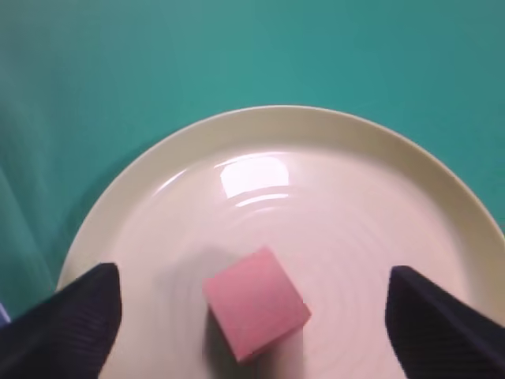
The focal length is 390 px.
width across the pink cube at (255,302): 30 mm.
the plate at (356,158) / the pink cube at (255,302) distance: 101 mm.
